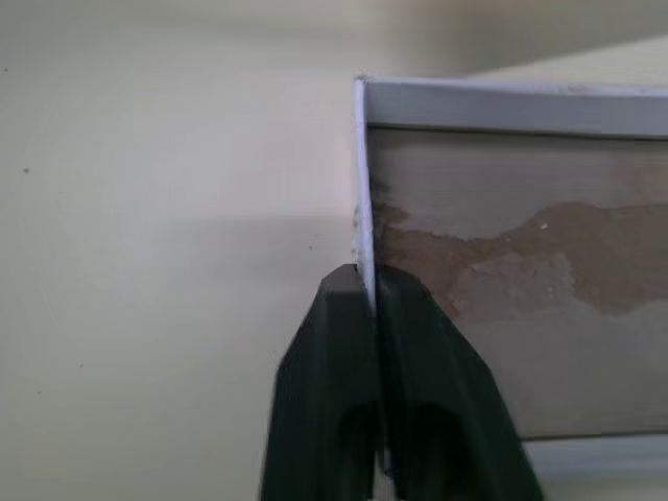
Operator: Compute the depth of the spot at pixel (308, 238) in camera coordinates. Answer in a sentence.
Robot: The photo places the spot at pixel (308, 238) at a depth of 11.5 centimeters.
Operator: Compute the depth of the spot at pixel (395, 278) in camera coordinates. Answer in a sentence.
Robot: The photo places the spot at pixel (395, 278) at a depth of 8.2 centimeters.
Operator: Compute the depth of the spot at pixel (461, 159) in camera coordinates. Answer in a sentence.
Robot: The photo places the spot at pixel (461, 159) at a depth of 11.2 centimeters.
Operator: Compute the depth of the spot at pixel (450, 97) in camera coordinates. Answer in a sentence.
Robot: The photo places the spot at pixel (450, 97) at a depth of 10.0 centimeters.
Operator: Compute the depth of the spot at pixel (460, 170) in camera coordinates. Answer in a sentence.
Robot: The photo places the spot at pixel (460, 170) at a depth of 11.2 centimeters.
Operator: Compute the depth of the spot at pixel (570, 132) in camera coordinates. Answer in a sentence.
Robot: The photo places the spot at pixel (570, 132) at a depth of 11.5 centimeters.
